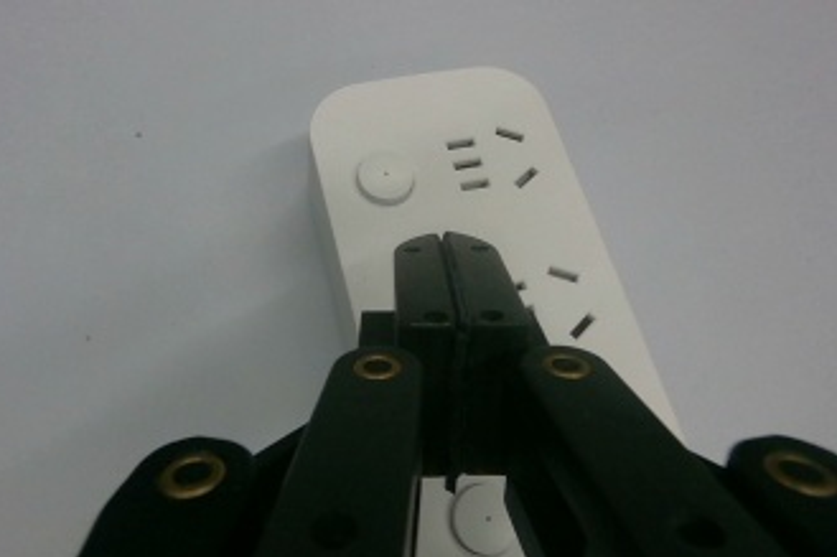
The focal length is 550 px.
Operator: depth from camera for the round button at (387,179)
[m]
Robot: About 0.141 metres
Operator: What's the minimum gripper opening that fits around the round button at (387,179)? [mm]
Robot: About 14 millimetres
